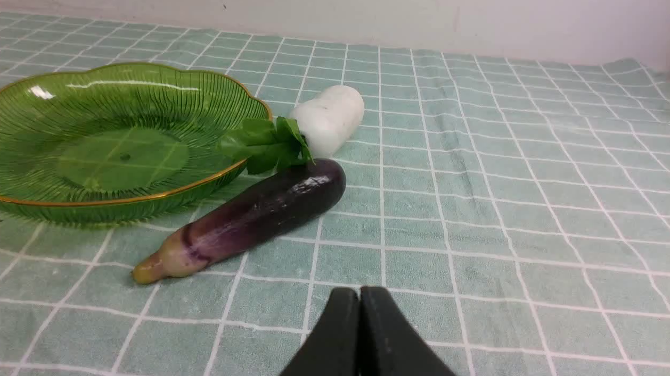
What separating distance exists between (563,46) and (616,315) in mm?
548

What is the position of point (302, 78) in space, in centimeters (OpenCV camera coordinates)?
(-4.2, -14.2, 63.2)

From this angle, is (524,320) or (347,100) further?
(347,100)

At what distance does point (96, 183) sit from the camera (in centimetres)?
40.4

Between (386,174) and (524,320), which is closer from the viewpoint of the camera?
(524,320)

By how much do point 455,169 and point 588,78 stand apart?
0.369m

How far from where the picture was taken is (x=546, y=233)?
0.383m

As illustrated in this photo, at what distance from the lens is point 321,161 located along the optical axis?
15.19 inches

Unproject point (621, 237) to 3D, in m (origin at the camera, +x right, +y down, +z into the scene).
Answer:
(0.230, 0.040, 0.385)

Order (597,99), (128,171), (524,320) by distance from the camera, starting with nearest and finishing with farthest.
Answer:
1. (524,320)
2. (128,171)
3. (597,99)

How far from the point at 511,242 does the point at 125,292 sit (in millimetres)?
276

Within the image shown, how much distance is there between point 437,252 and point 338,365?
287 millimetres

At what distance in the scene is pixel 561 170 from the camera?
47.0 centimetres

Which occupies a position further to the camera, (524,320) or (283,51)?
(283,51)

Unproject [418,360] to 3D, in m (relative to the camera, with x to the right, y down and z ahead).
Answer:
(0.014, 0.029, 0.080)

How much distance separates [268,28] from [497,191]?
484 millimetres

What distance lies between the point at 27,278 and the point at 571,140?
1.675ft

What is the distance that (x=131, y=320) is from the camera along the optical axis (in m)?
0.289

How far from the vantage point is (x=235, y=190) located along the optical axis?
40.2cm

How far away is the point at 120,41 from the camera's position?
0.701m

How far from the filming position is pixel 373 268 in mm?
338

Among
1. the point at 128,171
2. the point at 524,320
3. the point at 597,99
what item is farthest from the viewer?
the point at 597,99

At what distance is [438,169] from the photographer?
1.497 feet
